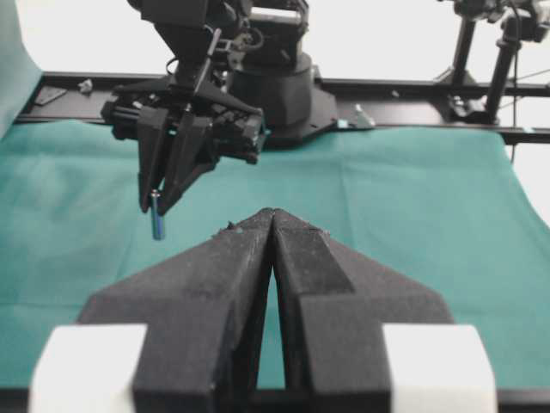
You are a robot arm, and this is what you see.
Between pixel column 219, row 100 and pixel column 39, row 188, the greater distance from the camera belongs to pixel column 39, row 188.
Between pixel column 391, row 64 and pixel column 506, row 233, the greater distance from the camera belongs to pixel column 391, row 64.
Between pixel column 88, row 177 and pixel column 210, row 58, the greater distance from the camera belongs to pixel column 88, row 177.
